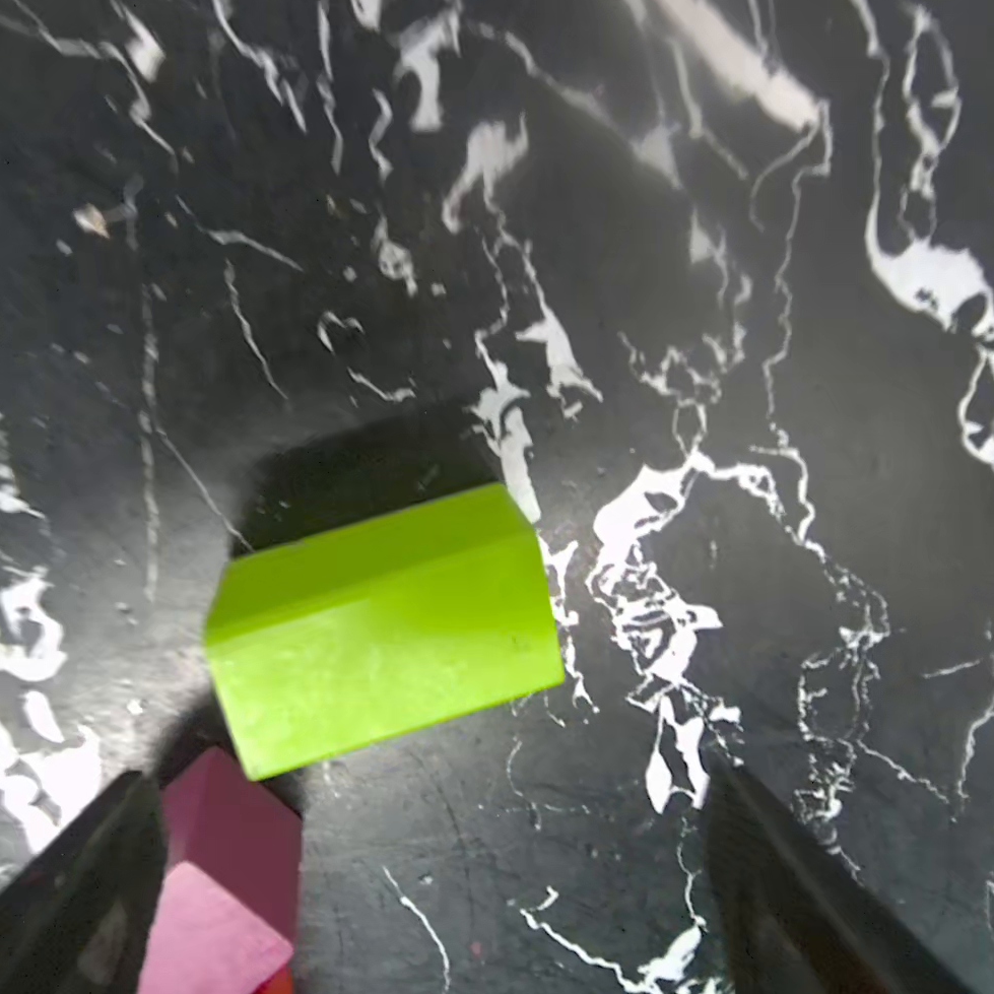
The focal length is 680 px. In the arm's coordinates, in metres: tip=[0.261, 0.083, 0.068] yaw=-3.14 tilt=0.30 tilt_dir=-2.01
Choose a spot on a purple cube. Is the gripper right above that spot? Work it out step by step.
Purple cube: pixel (226, 912)
Going straight down, the gripper lands at: (450, 685)
Error right in the image ≈ -0.042 m
Error up in the image ≈ -0.041 m
Image right, in the arm's axes = (cos(yaw), sin(yaw)) = (cos(-3.14), sin(-3.14)) = (-1.000, -0.002)
Image up, in the arm's axes = (-sin(yaw), cos(yaw)) = (0.002, -1.000)
Move = error right × image right + error up × image up = -0.042 × (-1.000, -0.002) + (-0.041) × (0.002, -1.000) = (0.042, 0.041) m
Goal = tip + move = (0.261, 0.083) + (0.042, 0.041) = (0.303, 0.124) m
Distance to move = √(0.042² + 0.041²) = 0.059 m
Lined up (within 0.02 m)? 0.059 ≥ 0.02, so no
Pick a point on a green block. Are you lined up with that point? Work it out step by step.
Green block: pixel (376, 628)
Going straight down, the gripper lands at: (450, 685)
Error right in the image ≈ -0.014 m
Error up in the image ≈ 0.011 m
Image right, in the arm's axes = (cos(yaw), sin(yaw)) = (cos(-3.14), sin(-3.14)) = (-1.000, -0.002)
Image up, in the arm's axes = (-sin(yaw), cos(yaw)) = (0.002, -1.000)
Move = error right × image right + error up × image up = -0.014 × (-1.000, -0.002) + 0.011 × (0.002, -1.000) = (0.014, -0.011) m
Goal = tip + move = (0.261, 0.083) + (0.014, -0.011) = (0.275, 0.072) m
Distance to move = √(0.014² + (-0.011)²) = 0.018 m
Lined up (within 0.02 m)? 0.018 < 0.02, so yes
